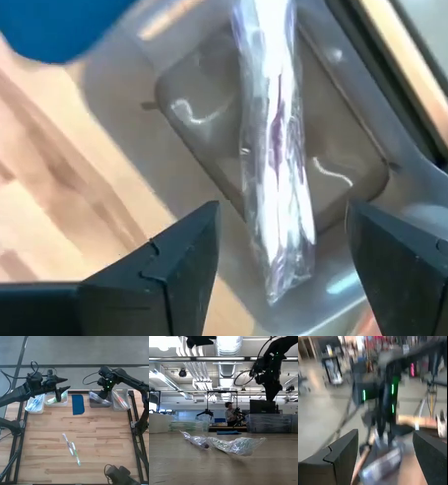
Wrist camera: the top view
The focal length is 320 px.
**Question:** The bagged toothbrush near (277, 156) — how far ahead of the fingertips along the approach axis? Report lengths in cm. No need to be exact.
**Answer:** 9 cm

